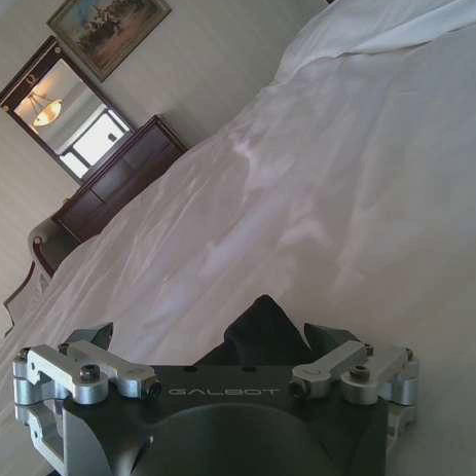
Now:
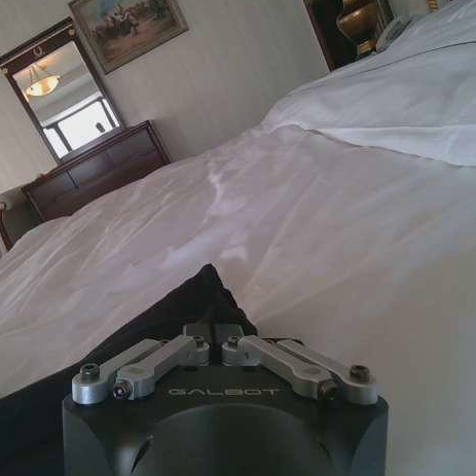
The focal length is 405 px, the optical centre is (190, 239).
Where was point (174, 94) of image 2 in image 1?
[174, 81]
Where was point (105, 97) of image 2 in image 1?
[109, 106]
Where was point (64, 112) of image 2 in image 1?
[75, 134]
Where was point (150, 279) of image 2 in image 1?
[195, 293]
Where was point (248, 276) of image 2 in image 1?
[335, 261]
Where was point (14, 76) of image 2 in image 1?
[16, 111]
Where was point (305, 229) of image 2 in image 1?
[407, 167]
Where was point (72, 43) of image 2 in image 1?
[61, 61]
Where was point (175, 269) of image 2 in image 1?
[224, 273]
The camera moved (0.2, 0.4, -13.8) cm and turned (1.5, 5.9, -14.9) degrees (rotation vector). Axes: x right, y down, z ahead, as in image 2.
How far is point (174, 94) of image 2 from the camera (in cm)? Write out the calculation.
Same point in image 1: (174, 81)
Lens distortion: small
Without the rotation = (174, 81) rotated by (-1.5, -5.9, 14.9) degrees = (173, 88)
Disparity in y = 88 - 94 = -6 px, too small to triangulate
Depth by eye ≈ 347.9 cm
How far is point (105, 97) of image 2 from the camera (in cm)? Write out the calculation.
Same point in image 1: (109, 106)
Lens distortion: small
Without the rotation = (109, 106) rotated by (-1.5, -5.9, 14.9) degrees = (102, 93)
Disparity in y = 93 - 97 = -4 px, too small to triangulate
Depth by eye ≈ 341.8 cm
